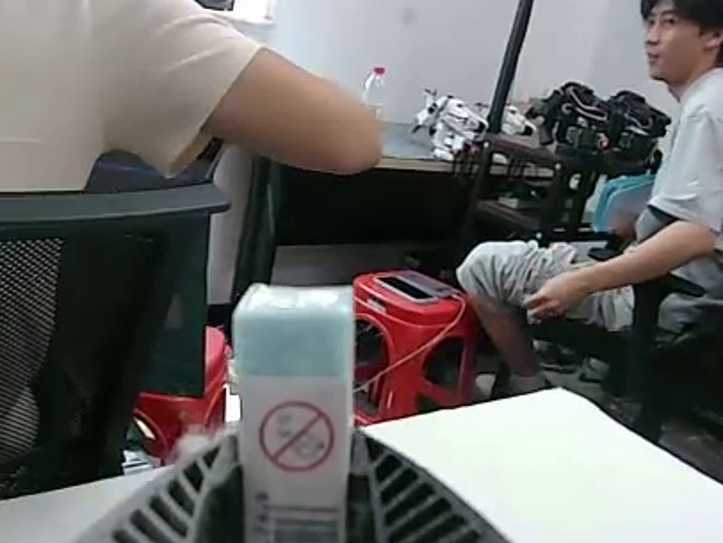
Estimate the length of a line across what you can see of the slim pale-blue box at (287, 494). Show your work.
True size: about 1.5 cm
Endpoints: (244, 494), (346, 494)
Apparent size = 346 - 244 = 102 px
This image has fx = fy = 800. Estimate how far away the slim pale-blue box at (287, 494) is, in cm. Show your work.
Distance from the camera = focal length * true size / apparent size = 800 * 1.5 / 102 = 11.8 cm
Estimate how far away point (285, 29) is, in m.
2.724
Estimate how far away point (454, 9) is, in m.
2.961
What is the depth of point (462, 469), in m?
0.584
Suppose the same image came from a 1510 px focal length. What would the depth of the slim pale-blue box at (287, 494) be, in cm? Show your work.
Distance from the camera = focal length * true size / apparent size = 1510 * 1.5 / 102 = 22.2 cm
